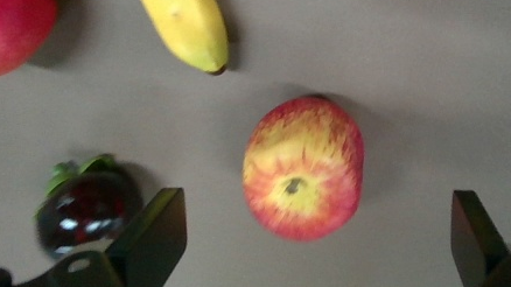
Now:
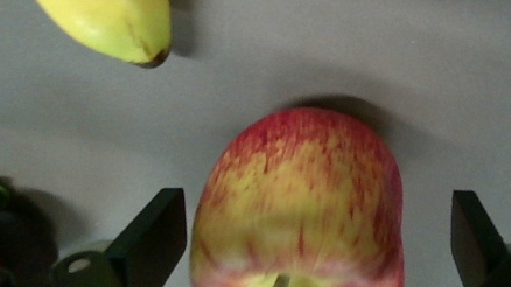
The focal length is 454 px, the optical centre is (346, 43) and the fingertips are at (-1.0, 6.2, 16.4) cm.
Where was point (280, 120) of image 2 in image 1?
[291, 103]
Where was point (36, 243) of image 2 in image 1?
[132, 193]
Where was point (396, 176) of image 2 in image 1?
[358, 134]
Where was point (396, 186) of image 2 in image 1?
[357, 138]
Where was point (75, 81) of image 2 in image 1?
[164, 87]
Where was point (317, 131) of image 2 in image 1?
[313, 106]
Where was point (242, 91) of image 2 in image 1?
[267, 91]
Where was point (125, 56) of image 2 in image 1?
[204, 67]
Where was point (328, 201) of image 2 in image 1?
[318, 136]
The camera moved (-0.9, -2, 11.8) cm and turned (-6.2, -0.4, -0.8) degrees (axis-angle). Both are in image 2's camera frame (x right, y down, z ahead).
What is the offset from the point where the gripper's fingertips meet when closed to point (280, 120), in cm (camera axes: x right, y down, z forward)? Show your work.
Same point in image 1: (291, 103)
Lens distortion: small
Without the rotation = (291, 103) rotated by (6.2, 0.4, 0.8) degrees = (294, 53)
Shift in y = 53 - 120 = -67 px
Pixels from centre = 53 - 43 = 10 px
Depth = (focal length * move down - pixels from centre * move ahead) / shift = (454 * (-2) - 10 * 11.8) / (-67) = (-908 - 118) / (-67) = -1026 / (-67) = 15.3 cm
Right of the camera = (x - centre x) * depth / focal length = (280 - 346) * 15.3 / 454 = -2.2 cm
Down from the camera = (y - centre y) * depth / focal length = (120 - 43) * 15.3 / 454 = 2.6 cm
From the fingertips = (right, down, depth) - fingertips = (-2.2, 2.6, 15.3) - (-1.0, 6.2, 16.4) = (-1.2, -3.6, -1.1) cm
Would closing now pinch that exact spot? no
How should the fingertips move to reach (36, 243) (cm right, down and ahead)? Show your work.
Same point in image 1: (132, 193)
Lens distortion: small
Without the rotation = (132, 193) rotated by (6.2, 0.4, 0.8) degrees = (140, 137)
Shift in y = 137 - 243 = -106 px
Pixels from centre = 137 - 43 = 94 px
Depth = (focal length * move down - pixels from centre * move ahead) / shift = (454 * (-2) - 94 * 11.8) / (-106) = (-908 - 1109.2) / (-106) = -2017.2 / (-106) = 19.0 cm
Right of the camera ≈ -13.1 cm
Down from the camera ≈ 8.5 cm
From the fingertips = (right, down, depth) - fingertips = (-13.1, 8.5, 19.0) - (-1.0, 6.2, 16.4) = (-12.1, 2.3, 2.6) cm
Would closing now pinch that exact spot? no
